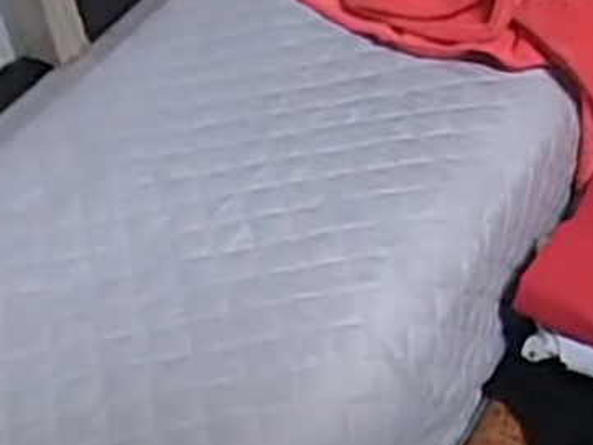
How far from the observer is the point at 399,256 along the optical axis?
61.6 centimetres

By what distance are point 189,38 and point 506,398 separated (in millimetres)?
331

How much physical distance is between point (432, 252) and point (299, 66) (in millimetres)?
185

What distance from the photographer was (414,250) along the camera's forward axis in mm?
622

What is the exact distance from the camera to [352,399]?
559 mm

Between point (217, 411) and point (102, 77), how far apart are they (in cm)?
30.2

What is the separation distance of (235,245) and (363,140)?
0.374 ft

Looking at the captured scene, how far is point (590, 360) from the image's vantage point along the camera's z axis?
2.182 ft

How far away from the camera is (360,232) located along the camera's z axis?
2.064ft

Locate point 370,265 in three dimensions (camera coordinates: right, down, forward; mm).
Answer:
(42, 24, 613)

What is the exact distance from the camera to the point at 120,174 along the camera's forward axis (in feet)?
2.229

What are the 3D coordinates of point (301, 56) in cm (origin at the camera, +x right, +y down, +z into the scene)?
(0.6, -11.1, 75.5)

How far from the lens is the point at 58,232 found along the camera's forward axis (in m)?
0.652

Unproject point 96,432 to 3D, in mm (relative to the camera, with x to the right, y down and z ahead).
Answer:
(-97, 104, 542)

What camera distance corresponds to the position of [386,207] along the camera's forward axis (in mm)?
643

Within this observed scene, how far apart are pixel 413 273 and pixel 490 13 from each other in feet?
0.657

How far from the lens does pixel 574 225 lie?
0.703 metres

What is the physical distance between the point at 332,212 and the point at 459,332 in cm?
10.2
